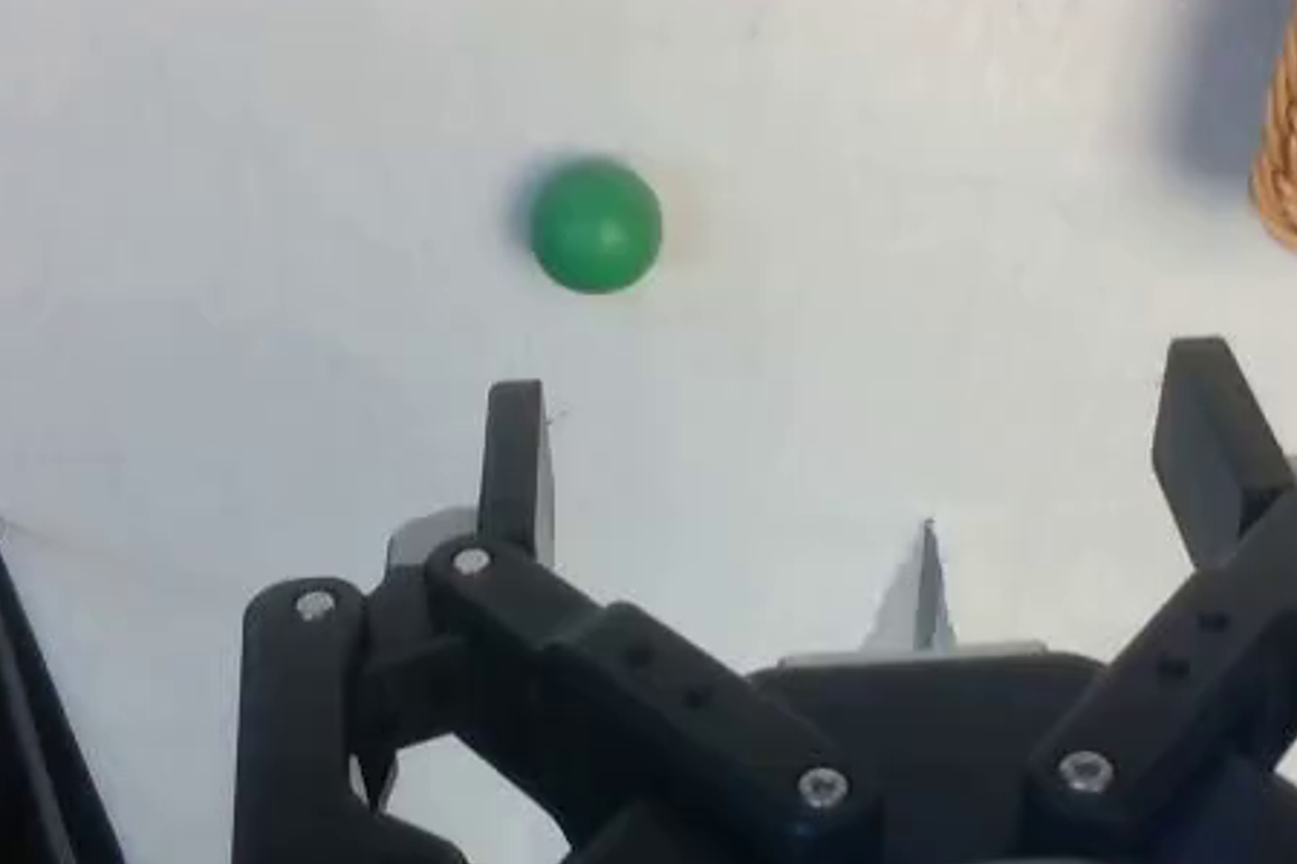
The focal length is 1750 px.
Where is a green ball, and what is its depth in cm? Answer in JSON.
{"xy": [593, 212], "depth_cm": 56.1}
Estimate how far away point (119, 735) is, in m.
0.801
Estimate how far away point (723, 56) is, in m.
0.560
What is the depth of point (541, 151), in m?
0.585
